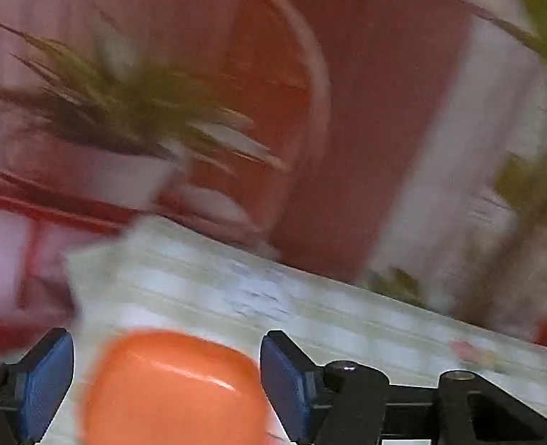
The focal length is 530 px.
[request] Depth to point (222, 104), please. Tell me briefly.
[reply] Looking through the camera, point (222, 104) is about 51.4 centimetres away.
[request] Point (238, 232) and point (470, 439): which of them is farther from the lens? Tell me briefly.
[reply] As for point (238, 232) and point (470, 439), the farther away is point (238, 232).
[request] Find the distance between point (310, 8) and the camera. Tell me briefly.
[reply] From the lens, point (310, 8) is about 45.0 centimetres away.
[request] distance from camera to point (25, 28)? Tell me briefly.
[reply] Point (25, 28) has a depth from the camera of 45.4 centimetres.
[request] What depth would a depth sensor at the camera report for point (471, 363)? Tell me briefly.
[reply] Point (471, 363) appears at a camera distance of 54.9 centimetres.
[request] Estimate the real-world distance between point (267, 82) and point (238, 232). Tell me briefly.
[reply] The segment joining point (267, 82) and point (238, 232) has a length of 19.2 centimetres.
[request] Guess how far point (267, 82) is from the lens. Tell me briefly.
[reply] From the lens, point (267, 82) is about 49.7 centimetres away.
